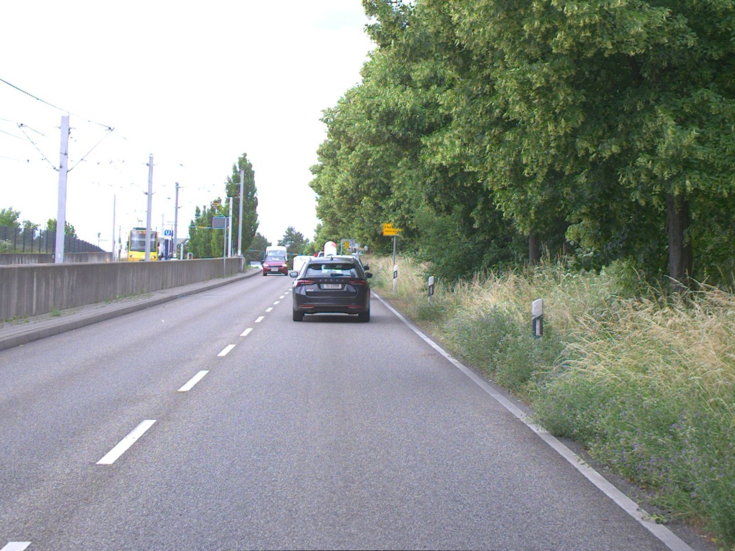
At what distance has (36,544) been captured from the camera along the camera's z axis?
327 inches

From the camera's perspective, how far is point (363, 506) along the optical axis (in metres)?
9.67

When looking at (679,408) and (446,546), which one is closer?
(446,546)

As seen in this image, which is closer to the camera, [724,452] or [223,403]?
[724,452]

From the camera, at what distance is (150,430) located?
13514mm

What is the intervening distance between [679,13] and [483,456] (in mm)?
6185

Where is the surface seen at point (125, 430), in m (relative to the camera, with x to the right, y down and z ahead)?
(-2.09, 1.33, 13.53)

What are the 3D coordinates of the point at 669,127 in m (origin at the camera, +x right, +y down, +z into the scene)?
(3.18, -1.55, 16.61)

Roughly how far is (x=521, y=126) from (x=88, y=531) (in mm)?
12159

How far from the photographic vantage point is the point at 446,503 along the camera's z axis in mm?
9747

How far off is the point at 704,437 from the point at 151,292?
128 ft

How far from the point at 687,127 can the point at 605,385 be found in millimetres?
5402

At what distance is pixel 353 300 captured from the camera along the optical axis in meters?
34.3

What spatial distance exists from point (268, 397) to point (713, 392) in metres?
6.57

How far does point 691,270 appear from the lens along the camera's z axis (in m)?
19.3

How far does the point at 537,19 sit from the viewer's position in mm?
15898

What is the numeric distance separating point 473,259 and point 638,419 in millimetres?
32685

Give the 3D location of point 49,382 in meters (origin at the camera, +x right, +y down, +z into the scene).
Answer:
(-3.75, 1.25, 18.54)

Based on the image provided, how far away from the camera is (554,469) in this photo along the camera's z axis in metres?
11.4

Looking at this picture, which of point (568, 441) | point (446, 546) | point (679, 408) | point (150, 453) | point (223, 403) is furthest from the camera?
point (223, 403)

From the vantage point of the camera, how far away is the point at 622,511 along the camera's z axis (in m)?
9.51

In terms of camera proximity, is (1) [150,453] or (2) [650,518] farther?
(1) [150,453]

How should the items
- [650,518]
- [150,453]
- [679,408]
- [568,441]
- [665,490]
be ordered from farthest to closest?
[568,441] > [150,453] > [679,408] > [665,490] > [650,518]
